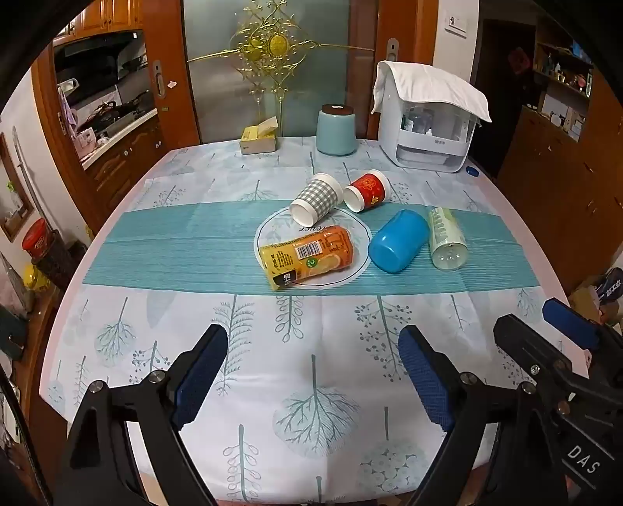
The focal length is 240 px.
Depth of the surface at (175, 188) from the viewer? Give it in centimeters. The camera is 53.6 centimeters from the surface at (175, 188).
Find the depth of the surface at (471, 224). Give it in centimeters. Roughly 45.8 centimeters from the viewpoint.
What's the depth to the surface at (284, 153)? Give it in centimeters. That's 63.7 centimeters.
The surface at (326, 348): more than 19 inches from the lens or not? no
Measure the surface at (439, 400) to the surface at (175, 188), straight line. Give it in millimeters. Estimated: 664 millimeters.
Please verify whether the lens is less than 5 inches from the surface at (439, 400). yes
